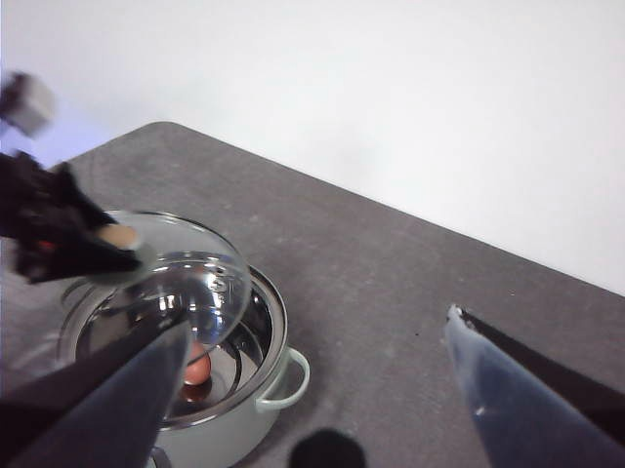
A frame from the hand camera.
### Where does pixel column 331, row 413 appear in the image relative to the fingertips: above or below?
below

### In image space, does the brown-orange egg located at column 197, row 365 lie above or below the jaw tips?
below

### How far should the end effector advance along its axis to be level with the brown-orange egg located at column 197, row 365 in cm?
31.7

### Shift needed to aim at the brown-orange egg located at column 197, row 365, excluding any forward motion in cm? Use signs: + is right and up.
-14.5, -26.4

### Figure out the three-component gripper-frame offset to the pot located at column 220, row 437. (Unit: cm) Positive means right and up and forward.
-9.5, -26.5, +20.9

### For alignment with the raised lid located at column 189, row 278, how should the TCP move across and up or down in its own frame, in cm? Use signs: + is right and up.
-15.9, -17.6

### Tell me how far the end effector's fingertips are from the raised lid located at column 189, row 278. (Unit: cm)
43.9

